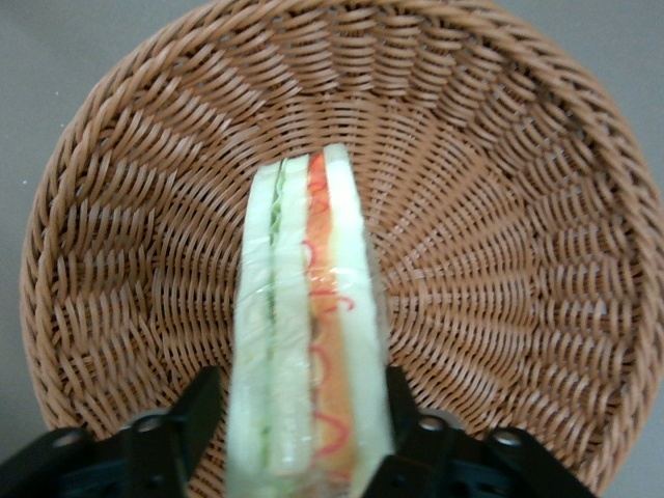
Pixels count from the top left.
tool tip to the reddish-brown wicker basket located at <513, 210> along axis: 7 cm
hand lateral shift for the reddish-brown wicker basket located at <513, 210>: 11 cm right
